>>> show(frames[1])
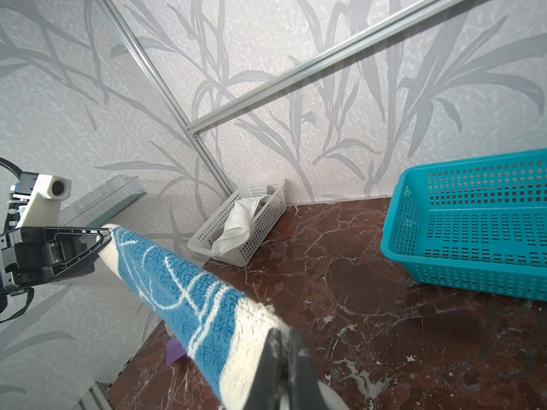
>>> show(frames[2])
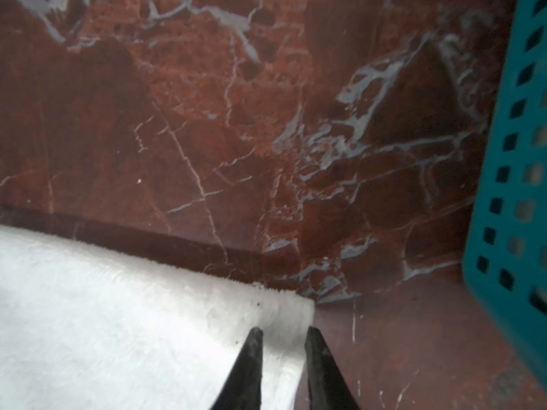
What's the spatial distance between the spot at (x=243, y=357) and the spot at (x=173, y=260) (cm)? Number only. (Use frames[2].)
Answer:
5.9
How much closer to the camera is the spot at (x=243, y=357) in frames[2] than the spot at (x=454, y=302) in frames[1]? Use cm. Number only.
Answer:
30.7
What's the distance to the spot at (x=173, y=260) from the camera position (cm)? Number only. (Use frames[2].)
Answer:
11.6
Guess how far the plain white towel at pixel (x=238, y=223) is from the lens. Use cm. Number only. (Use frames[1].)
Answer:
66.6
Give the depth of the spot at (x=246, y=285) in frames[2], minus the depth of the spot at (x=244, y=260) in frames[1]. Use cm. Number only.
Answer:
-61.6
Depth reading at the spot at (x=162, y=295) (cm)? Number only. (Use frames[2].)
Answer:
11.0
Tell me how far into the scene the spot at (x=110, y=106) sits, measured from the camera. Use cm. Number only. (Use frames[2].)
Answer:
10.9
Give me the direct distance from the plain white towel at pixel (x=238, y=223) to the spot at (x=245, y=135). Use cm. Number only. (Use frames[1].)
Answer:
32.8
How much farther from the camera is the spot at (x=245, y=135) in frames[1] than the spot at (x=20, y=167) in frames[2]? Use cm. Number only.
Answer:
72.0
